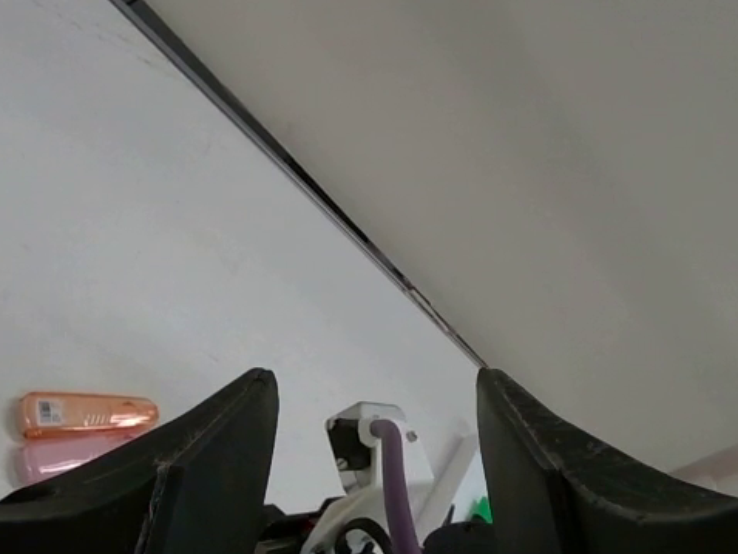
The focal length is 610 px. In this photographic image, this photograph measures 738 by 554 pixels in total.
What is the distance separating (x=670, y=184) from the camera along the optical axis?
2.160 ft

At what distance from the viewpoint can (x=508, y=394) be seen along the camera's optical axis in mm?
118

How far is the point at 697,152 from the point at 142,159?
1.810ft

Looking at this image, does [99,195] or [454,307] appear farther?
[454,307]

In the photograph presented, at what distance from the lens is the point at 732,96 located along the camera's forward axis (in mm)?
590

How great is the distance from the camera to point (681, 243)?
70.0 centimetres

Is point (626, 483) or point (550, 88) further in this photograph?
point (550, 88)

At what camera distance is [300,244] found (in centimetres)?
64.6

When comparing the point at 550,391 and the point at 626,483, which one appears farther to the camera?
the point at 550,391

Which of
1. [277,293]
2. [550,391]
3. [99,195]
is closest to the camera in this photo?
[99,195]

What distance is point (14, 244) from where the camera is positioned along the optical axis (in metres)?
0.404

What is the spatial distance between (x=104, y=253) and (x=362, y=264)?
32.8 centimetres

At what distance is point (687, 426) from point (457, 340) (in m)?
0.390

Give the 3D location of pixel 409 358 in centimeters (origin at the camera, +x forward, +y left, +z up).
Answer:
(69.5, -4.8, -9.5)

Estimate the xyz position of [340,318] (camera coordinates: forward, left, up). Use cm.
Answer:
(63.4, 2.9, -4.4)

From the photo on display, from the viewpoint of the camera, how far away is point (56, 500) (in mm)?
70

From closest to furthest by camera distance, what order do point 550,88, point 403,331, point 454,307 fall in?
point 550,88 < point 403,331 < point 454,307

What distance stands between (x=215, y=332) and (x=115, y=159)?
0.539 ft

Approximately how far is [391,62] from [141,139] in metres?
0.261

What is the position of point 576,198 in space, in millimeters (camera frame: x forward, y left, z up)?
(689, -239, 90)

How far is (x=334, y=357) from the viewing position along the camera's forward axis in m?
0.592

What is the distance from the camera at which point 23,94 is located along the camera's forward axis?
0.474 metres

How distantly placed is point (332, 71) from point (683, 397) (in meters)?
0.661
